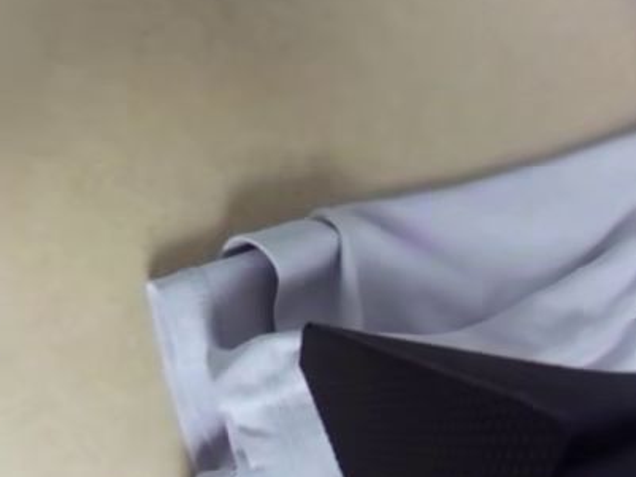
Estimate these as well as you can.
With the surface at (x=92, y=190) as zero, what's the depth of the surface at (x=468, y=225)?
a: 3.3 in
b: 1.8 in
a: 3.3 in
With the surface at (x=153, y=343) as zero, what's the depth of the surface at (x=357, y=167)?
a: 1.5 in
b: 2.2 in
b: 2.2 in
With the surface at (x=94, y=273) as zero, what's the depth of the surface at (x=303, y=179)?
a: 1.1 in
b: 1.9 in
b: 1.9 in
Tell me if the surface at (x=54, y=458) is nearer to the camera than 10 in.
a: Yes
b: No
a: Yes
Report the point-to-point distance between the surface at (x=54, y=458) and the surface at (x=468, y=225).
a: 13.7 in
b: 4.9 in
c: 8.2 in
c: 8.2 in
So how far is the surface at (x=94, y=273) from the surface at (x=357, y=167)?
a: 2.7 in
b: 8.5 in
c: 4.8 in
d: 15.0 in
c: 4.8 in
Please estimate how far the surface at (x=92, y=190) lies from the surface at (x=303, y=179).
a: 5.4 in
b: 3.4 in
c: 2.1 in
b: 3.4 in
